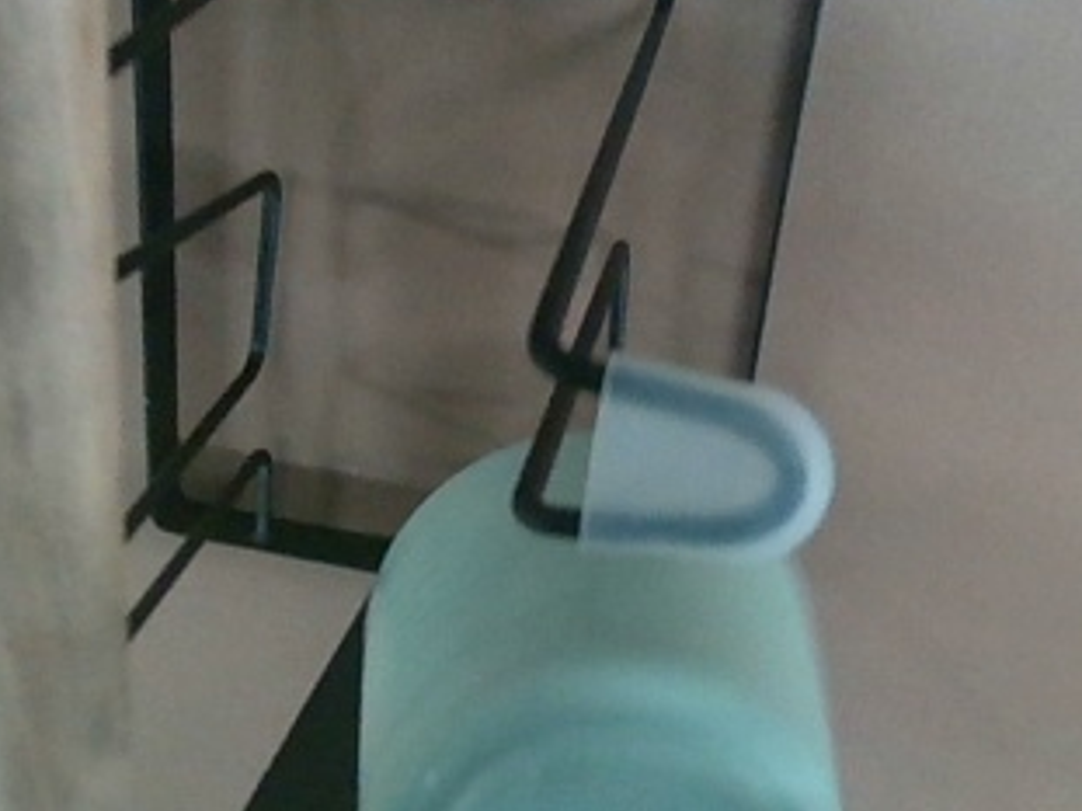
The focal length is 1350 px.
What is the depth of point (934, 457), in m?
0.30
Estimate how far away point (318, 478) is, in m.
0.31
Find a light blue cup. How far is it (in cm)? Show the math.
Position in the image: (600, 760)
Opposite edges: (363, 777), (833, 777)
Apparent size = 833 − 363 = 470 px
True size ≈ 5.2 cm
Distance from the camera = focal length × true size ÷ apparent size = 1350 × 5.2 ÷ 470 = 14.9 cm
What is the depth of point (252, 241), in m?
0.28
